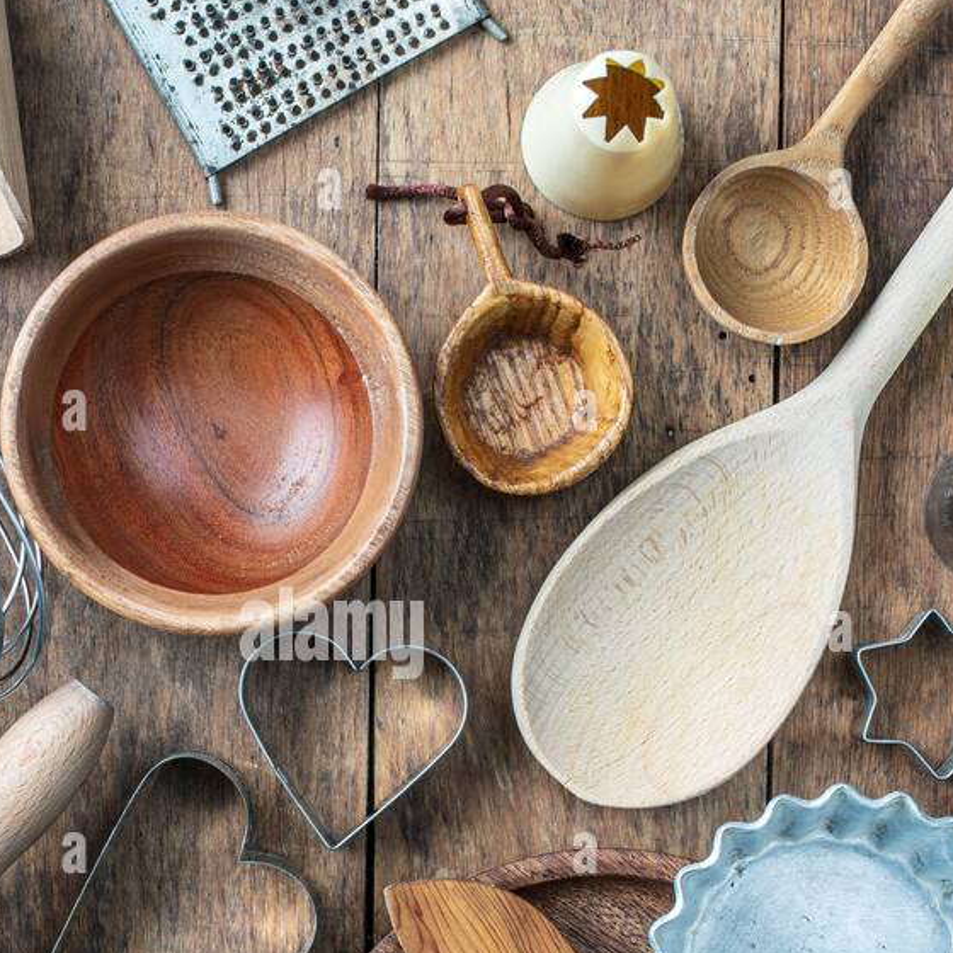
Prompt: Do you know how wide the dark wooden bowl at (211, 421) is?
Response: 108 mm

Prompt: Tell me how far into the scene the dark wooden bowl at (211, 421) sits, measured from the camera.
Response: 480 mm

